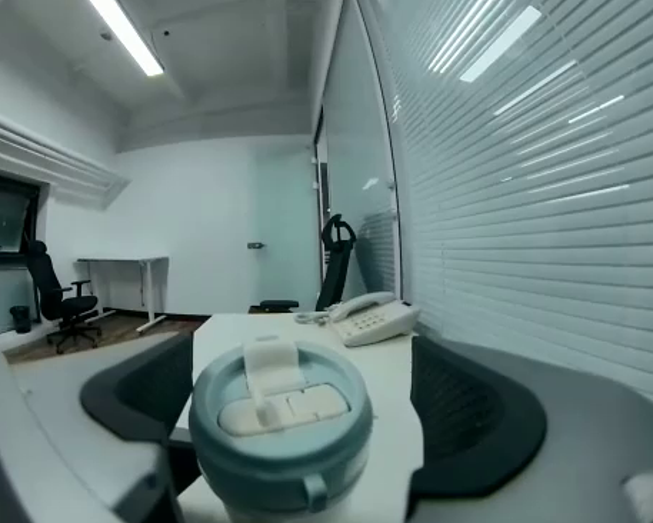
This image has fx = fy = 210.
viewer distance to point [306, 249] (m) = 2.6
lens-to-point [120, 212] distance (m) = 2.2
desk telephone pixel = [377, 320]
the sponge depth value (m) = not visible
